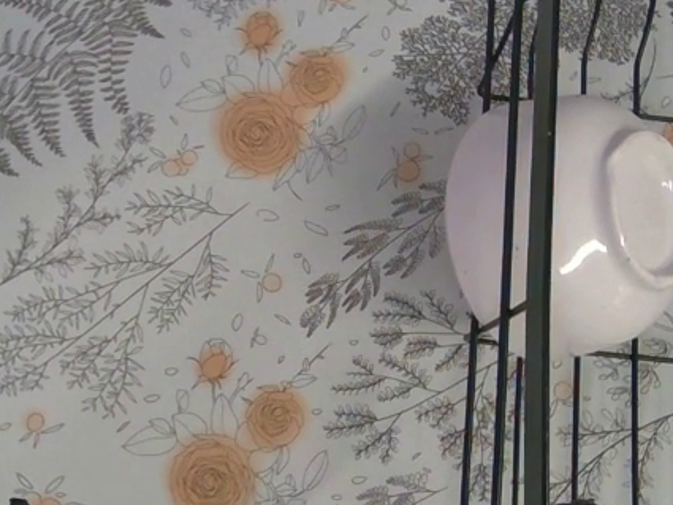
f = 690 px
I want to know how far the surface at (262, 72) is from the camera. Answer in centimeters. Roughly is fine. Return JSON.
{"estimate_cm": 36}

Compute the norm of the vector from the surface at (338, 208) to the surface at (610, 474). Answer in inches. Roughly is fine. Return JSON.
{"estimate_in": 7}

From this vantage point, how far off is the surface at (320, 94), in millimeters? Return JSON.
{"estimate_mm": 358}

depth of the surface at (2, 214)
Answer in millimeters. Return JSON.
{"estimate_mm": 331}

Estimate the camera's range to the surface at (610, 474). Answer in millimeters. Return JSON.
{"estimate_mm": 328}

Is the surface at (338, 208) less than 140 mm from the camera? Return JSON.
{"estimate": false}

